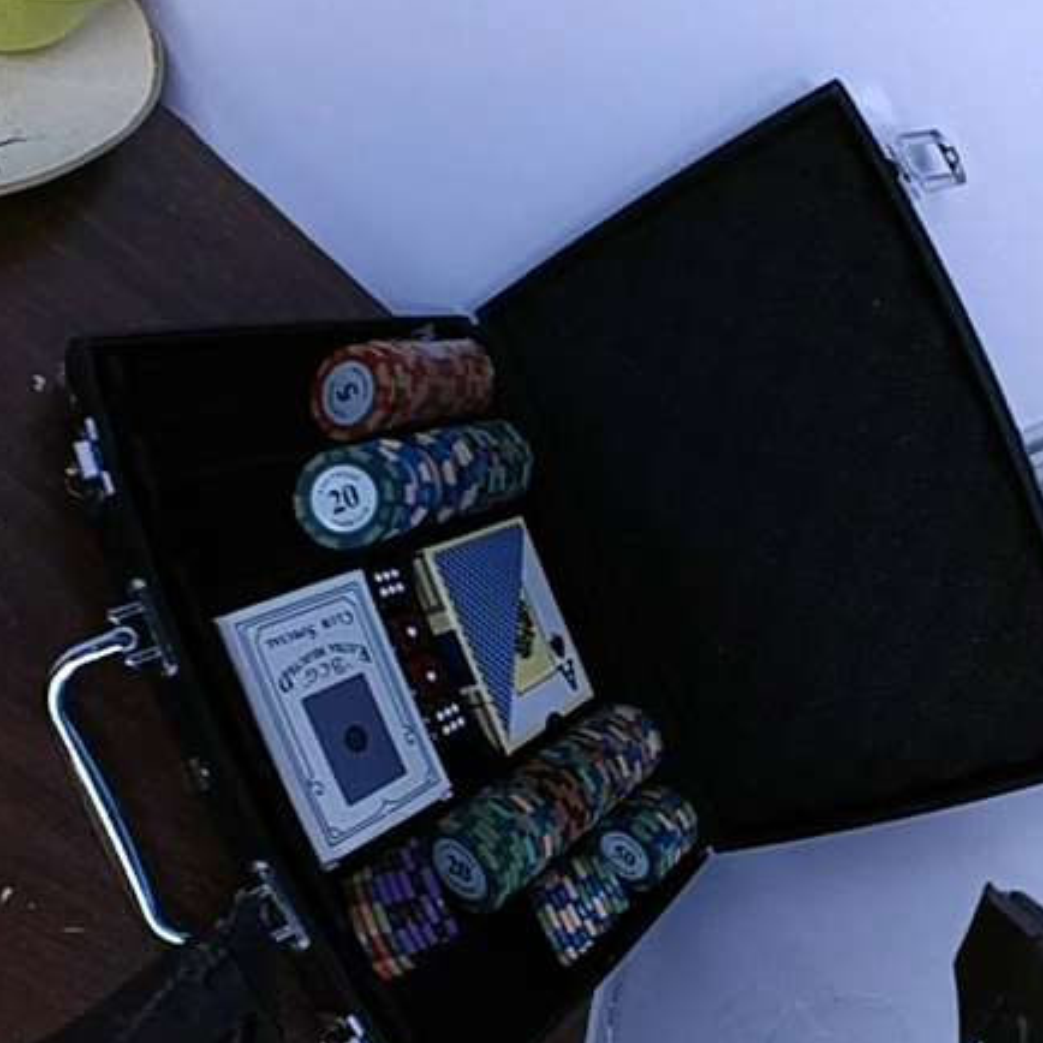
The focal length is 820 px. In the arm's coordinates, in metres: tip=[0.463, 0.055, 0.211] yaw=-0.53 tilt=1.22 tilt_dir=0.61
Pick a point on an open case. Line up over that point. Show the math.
Open case: pixel (796, 436)
Spot straight below the gripper: (145, 948)
Offset right in the picture ≈ 0.159 m
Offset up in the picture ≈ 0.213 m
Picture right, in the arm's axes = (cos(yaw), sin(yaw)) = (cos(-0.53), sin(-0.53)) = (0.863, -0.506)
Picture up, in the arm's axes = (-sin(yaw), cos(yaw)) = (0.506, 0.863)
Move = offset right × picture right + offset up × picture up = 0.159 × (0.863, -0.506) + 0.213 × (0.506, 0.863) = (0.245, 0.103) m
Target = tip + move = (0.463, 0.055) + (0.245, 0.103) = (0.708, 0.158) m
Distance to move = √(0.245² + 0.103²) = 0.266 m
Already lined up (within 0.02 m)? 0.266 ≥ 0.02, so no
